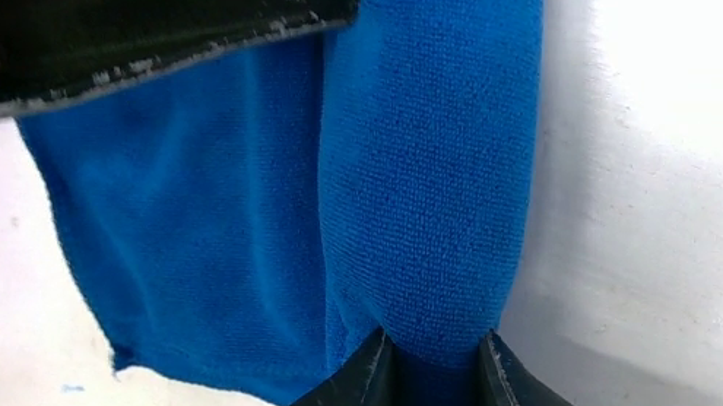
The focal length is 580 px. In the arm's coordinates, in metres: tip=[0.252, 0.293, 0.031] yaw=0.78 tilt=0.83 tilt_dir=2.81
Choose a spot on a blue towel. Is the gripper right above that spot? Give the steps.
Blue towel: pixel (266, 205)
Where the gripper would land: (437, 342)
Error right in the image ≈ -0.053 m
Error up in the image ≈ 0.035 m
Image right, in the arm's axes = (cos(yaw), sin(yaw)) = (cos(0.78), sin(0.78)) = (0.711, 0.703)
Image up, in the arm's axes = (-sin(yaw), cos(yaw)) = (-0.703, 0.711)
Move = error right × image right + error up × image up = -0.053 × (0.711, 0.703) + 0.035 × (-0.703, 0.711) = (-0.062, -0.012) m
Target = tip + move = (0.252, 0.293) + (-0.062, -0.012) = (0.190, 0.281) m
Distance to move = √((-0.062)² + (-0.012)²) = 0.063 m
Lined up (within 0.02 m)? 0.063 ≥ 0.02, so no
